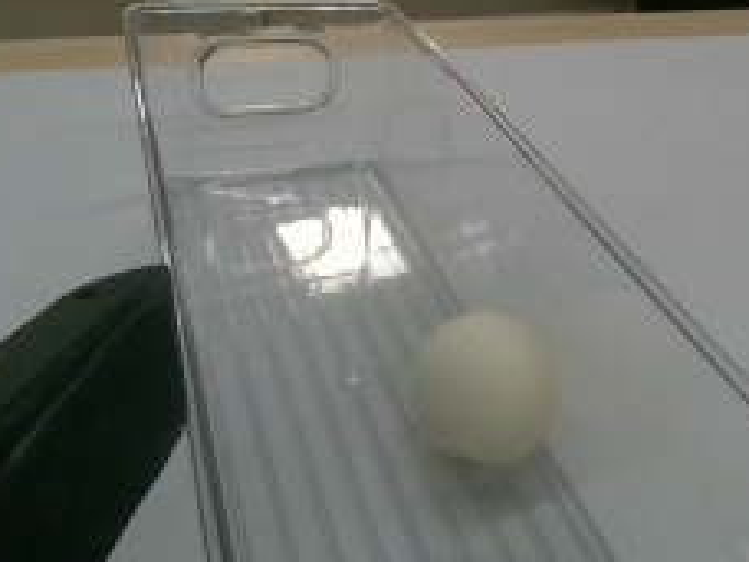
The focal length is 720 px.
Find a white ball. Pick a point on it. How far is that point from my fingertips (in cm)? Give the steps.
Where the fingertips would meet: pixel (504, 294), depth ≈ 11.4 cm
White ball: pixel (484, 392), depth ≈ 18.2 cm
Ahead = object depth - fingertip depth = 18.2 - 11.4 = 6.8 cm
Right of the fingertips ≈ 0.1 cm
Down from the fingertips ≈ 3.0 cm
Straight-line distance = sqrt(ahead^2 + right^2 + down^2) = sqrt(6.8^2 + 0.1^2 + 3.0^2) = 7.4 cm
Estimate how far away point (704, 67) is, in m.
0.47
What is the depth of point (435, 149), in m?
0.26
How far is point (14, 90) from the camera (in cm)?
34.2
